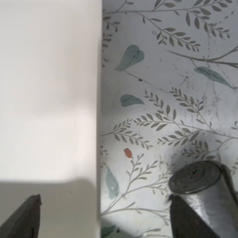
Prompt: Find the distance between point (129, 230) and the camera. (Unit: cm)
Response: 18.1 centimeters

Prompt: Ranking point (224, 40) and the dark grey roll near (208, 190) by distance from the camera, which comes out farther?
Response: point (224, 40)

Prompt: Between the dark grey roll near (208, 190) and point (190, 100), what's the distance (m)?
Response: 0.076 meters

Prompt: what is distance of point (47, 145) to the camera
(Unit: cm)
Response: 17.0 centimeters

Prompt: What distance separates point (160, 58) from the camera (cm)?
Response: 17.3 centimeters

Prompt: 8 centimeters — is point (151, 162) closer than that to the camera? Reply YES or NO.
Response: NO

